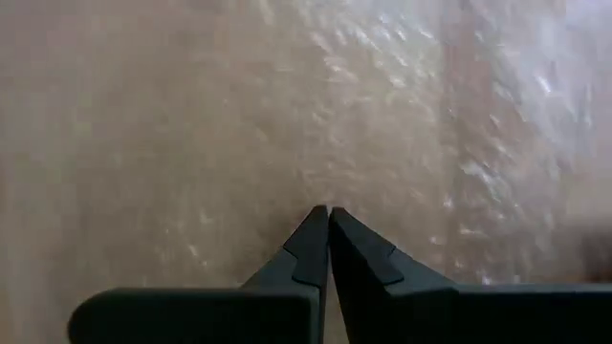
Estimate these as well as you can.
Query: Check if the spot at (468, 299) is closer to camera than the spot at (291, 247).
Result: yes
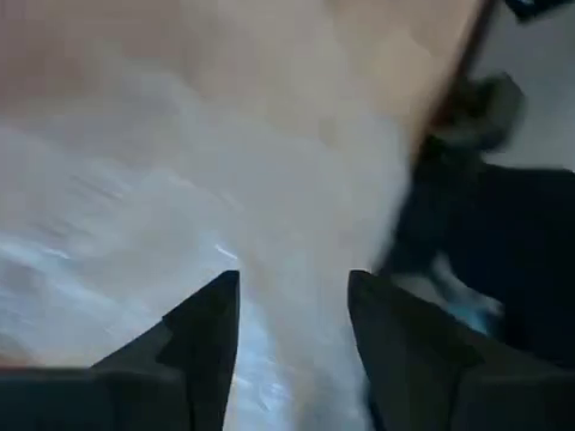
Query: Check if the spot at (280, 317) is closer to camera than the spot at (489, 48).
Result: yes
